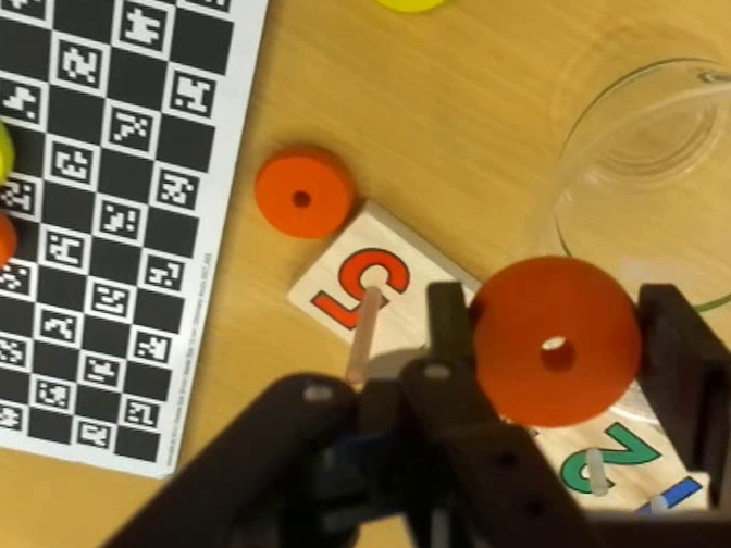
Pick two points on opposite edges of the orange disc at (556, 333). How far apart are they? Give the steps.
Real span ≈ 3.5 cm
Edge pixels: (548, 256), (566, 425)
Span in the image = √((566 - 548)² + (425 - 256)²) = 170 px
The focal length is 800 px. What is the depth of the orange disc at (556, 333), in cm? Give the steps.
Depth = focal length × real span / span in the image = 800 × 3.5 / 170 = 16.5 cm
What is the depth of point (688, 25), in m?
0.266
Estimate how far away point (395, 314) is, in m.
0.319
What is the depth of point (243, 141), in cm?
30.0
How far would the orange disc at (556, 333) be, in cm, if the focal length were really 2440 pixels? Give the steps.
Depth = focal length × real span / span in the image = 2440 × 3.5 / 170 = 50.2 cm
